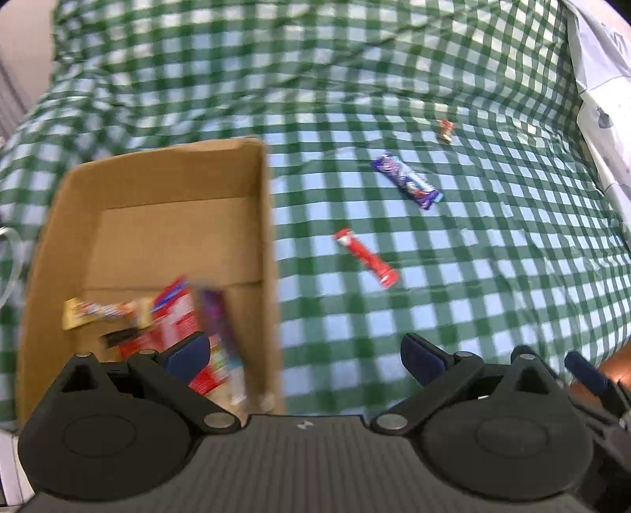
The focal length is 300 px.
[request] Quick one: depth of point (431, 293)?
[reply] Approximately 37.6 centimeters
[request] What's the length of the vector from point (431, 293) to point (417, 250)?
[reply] Approximately 6.7 centimeters
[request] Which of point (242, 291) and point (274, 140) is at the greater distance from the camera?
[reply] Point (274, 140)
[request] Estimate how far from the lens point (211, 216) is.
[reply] Approximately 38.5 centimeters
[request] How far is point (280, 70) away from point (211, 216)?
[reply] Approximately 31.5 centimeters
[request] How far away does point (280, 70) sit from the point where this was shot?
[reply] Approximately 46.0 centimeters
